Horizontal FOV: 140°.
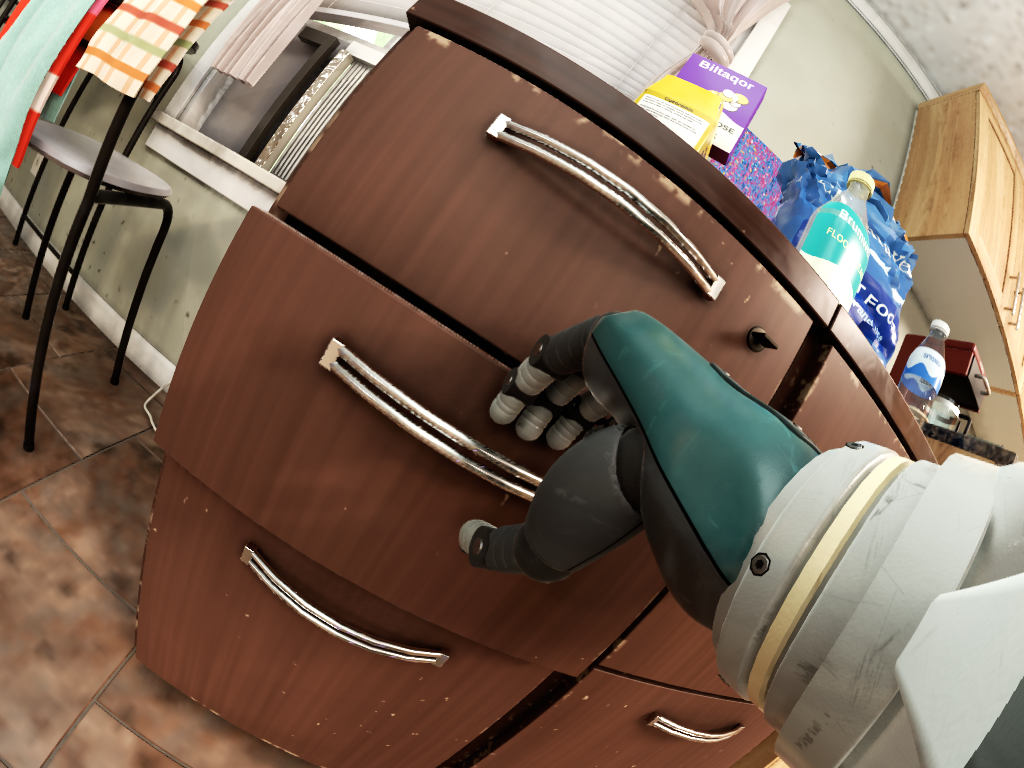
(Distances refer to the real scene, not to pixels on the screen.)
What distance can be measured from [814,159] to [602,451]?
2.563ft

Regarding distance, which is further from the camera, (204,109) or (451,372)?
(204,109)

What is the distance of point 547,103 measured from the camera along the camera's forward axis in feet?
0.711

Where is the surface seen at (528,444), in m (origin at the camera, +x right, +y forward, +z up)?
(0.009, 0.226, -0.033)

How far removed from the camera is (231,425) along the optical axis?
0.210 meters

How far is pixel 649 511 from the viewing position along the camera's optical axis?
0.274ft

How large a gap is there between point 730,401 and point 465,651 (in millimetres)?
295

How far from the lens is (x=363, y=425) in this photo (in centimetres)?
21.7

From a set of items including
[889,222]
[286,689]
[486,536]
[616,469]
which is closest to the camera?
[616,469]

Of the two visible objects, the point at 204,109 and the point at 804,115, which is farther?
the point at 804,115

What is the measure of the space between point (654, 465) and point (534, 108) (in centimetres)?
22.7

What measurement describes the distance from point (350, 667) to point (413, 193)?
1.176 feet

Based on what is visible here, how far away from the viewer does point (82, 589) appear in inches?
11.44

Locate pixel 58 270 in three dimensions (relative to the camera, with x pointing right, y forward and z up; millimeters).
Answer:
(-622, 316, 156)

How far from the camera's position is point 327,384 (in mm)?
211

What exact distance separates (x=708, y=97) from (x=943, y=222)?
3.693 feet

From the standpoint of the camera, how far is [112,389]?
0.629 m

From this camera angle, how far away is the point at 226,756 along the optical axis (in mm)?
263

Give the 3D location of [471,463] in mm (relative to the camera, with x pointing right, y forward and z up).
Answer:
(-19, 197, -38)

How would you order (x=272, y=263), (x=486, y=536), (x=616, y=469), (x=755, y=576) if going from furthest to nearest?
(x=272, y=263) > (x=486, y=536) > (x=616, y=469) > (x=755, y=576)

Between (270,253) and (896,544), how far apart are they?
0.259 metres

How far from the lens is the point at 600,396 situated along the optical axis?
0.123 metres

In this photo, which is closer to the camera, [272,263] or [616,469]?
[616,469]
